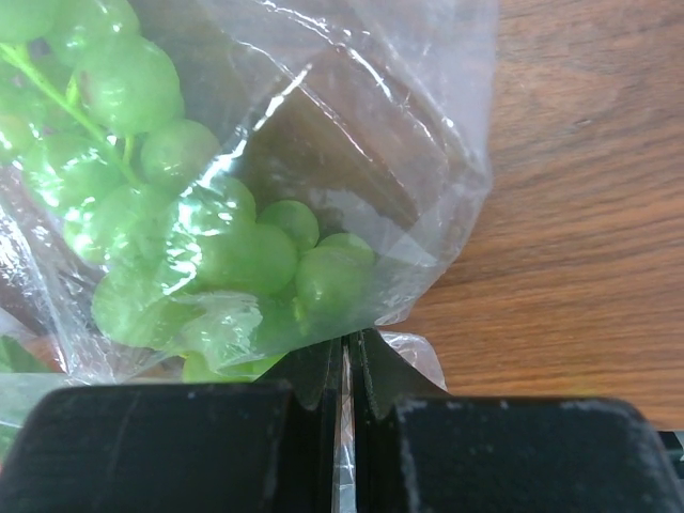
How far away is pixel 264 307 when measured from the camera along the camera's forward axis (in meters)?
0.102

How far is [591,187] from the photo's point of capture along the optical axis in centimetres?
12.3

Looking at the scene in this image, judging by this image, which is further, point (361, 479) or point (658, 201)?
point (658, 201)

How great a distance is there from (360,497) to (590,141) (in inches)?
4.17

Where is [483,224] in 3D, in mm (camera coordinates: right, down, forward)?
(42, -12, 132)

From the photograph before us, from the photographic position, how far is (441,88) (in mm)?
105

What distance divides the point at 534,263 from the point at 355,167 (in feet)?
0.233

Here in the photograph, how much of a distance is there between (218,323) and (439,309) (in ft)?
0.281

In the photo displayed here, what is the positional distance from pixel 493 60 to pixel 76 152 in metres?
0.101

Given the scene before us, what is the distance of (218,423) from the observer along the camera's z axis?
0.032m

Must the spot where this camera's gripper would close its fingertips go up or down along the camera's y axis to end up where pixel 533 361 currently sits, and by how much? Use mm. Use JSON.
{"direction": "down", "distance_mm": 24}

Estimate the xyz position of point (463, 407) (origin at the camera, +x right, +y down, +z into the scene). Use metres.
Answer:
(0.009, 0.011, 0.033)

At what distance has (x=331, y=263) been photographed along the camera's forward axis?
107 mm

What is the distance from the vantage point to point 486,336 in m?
0.166

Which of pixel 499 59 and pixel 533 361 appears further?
pixel 533 361

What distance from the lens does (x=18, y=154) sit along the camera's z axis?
0.099 m

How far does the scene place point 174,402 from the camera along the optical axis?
1.30 inches

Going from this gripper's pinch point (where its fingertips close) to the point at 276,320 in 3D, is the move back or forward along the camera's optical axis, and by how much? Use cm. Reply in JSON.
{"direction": "back", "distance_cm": 4.6}

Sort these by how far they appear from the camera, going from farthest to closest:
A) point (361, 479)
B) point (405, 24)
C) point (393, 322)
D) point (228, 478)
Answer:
point (393, 322) > point (405, 24) > point (361, 479) > point (228, 478)

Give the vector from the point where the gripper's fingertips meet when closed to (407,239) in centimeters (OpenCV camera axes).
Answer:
(1.9, -2.5, -1.9)

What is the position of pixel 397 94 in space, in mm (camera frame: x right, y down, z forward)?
(12, -43, 107)

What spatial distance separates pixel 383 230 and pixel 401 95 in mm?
39

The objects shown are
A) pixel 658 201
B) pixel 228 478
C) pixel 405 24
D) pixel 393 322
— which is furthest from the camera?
pixel 393 322

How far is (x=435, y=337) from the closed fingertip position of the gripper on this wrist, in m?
0.042

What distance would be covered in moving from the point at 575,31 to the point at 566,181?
1.59 inches

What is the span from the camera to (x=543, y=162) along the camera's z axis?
0.118m

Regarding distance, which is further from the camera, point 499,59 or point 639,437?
point 499,59
